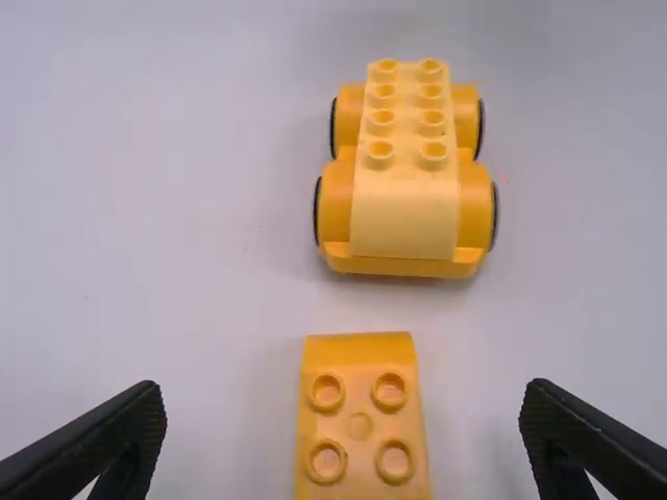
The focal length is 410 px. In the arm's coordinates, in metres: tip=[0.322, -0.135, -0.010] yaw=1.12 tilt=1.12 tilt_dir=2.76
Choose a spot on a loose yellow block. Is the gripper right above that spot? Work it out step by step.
Loose yellow block: pixel (360, 418)
Where the gripper would land: (348, 412)
Gap right in the picture ≈ 0.003 m
Gap up in the picture ≈ -0.002 m
Picture right, in the arm's axes = (cos(yaw), sin(yaw)) = (cos(1.12), sin(1.12)) = (0.436, 0.900)
Picture up, in the arm's axes = (-sin(yaw), cos(yaw)) = (-0.900, 0.436)
Move = gap right × picture right + gap up × picture up = 0.003 × (0.436, 0.900) + (-0.002) × (-0.900, 0.436) = (0.003, 0.002) m
Goal = tip + move = (0.322, -0.135) + (0.003, 0.002) = (0.325, -0.133) m
Length of the move = √(0.003² + 0.002²) = 0.004 m
Lined up (within 0.02 m)? 0.004 < 0.02, so yes
